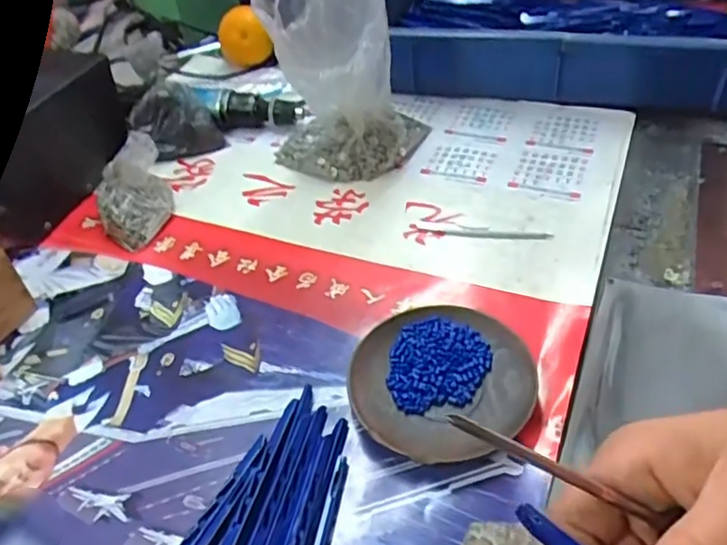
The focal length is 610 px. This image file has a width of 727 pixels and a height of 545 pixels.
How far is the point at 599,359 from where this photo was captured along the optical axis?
0.404m

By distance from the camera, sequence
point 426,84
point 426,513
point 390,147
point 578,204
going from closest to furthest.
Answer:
1. point 426,513
2. point 578,204
3. point 390,147
4. point 426,84

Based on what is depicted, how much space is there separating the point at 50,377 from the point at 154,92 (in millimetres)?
311

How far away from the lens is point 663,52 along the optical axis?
1.822 feet

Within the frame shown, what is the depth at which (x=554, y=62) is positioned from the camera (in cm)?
60.7

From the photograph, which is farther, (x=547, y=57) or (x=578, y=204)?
(x=547, y=57)

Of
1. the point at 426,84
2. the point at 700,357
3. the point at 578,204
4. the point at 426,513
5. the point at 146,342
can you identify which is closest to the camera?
the point at 426,513

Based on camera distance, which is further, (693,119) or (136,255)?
(693,119)

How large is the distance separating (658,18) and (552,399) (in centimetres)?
56.4

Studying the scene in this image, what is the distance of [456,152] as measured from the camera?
596 millimetres

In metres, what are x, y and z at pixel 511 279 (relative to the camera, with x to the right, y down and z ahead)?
(0.111, 0.005, 0.460)

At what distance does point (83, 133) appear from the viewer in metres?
0.580

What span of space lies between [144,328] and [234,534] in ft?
0.622

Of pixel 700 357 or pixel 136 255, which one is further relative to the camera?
pixel 136 255

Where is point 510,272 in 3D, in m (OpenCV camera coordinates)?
(0.112, 0.000, 0.465)

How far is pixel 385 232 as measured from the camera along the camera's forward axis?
0.517 metres

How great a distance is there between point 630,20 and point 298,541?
689 mm

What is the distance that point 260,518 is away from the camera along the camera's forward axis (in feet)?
1.100

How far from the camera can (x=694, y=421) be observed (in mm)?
228

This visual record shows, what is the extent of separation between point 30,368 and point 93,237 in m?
0.145

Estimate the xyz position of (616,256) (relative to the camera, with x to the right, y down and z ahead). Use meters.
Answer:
(0.193, -0.012, 0.467)

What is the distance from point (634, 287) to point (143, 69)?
49.1 cm

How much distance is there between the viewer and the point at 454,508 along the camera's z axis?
339 millimetres
